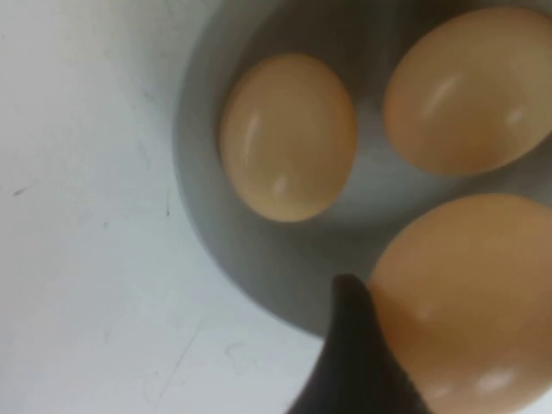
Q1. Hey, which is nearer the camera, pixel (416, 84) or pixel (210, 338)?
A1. Pixel (416, 84)

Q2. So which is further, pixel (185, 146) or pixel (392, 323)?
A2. Pixel (185, 146)

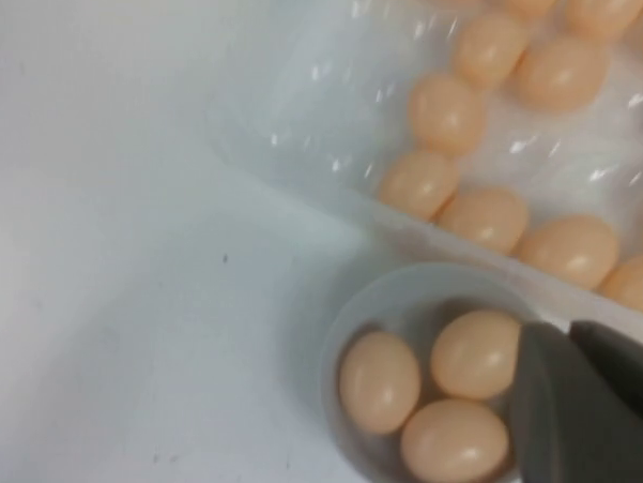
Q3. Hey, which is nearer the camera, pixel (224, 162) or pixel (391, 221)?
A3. Pixel (391, 221)

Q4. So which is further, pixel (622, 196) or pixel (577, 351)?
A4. Pixel (622, 196)

